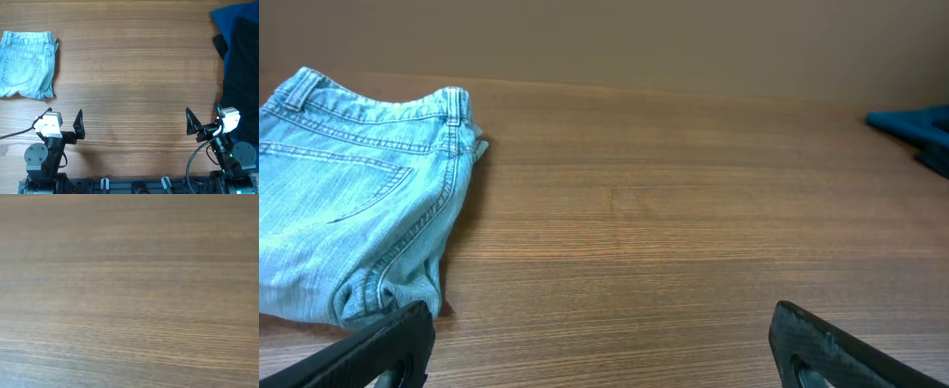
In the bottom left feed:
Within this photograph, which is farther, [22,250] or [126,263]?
[22,250]

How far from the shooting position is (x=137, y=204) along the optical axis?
59.2 centimetres

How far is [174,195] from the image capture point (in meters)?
0.586

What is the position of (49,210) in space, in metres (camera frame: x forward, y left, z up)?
(0.658, 0.140, 0.144)

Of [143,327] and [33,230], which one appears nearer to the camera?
[143,327]

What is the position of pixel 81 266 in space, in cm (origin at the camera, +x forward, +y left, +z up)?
(48.9, 6.2, 3.4)

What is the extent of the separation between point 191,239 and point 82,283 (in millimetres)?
150

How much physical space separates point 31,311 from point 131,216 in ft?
0.731

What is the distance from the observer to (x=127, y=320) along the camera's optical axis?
386 millimetres

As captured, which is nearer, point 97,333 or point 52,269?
point 97,333

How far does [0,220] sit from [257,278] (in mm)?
483

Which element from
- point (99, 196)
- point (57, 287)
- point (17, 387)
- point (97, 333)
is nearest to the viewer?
point (17, 387)

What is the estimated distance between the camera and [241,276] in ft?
1.292

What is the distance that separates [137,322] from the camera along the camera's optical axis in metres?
0.379

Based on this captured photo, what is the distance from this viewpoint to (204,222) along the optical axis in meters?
0.503

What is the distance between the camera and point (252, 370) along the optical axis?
30.1 centimetres

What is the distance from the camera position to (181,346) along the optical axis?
0.340 m

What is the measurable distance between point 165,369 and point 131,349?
0.042m

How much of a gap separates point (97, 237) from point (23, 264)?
10.9 centimetres

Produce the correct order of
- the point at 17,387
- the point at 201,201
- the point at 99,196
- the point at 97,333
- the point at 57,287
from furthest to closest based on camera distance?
the point at 99,196
the point at 201,201
the point at 57,287
the point at 97,333
the point at 17,387

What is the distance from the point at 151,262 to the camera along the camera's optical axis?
457 mm

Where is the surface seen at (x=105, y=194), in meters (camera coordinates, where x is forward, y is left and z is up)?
(0.656, 0.043, 0.174)

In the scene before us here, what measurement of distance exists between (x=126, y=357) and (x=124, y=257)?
168 mm
